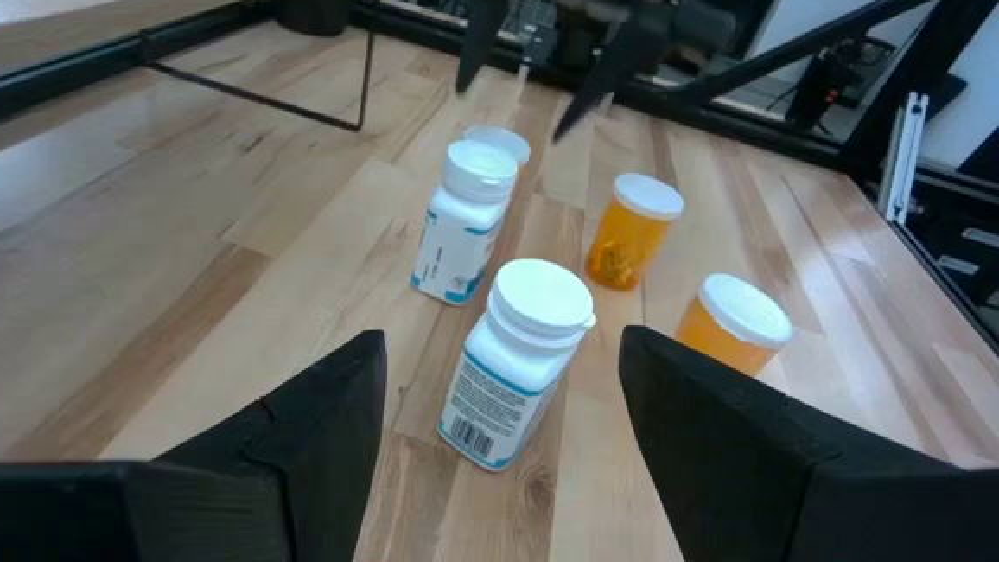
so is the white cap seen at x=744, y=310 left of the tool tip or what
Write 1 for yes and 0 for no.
0

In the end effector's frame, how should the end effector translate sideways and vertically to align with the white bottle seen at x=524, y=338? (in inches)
0.7 inches right, 1.7 inches down

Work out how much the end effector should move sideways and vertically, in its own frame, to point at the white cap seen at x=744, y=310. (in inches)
5.0 inches right, 2.3 inches down

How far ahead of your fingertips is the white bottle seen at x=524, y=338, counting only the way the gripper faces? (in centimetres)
8.8 centimetres

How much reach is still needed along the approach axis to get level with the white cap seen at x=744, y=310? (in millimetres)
140 millimetres

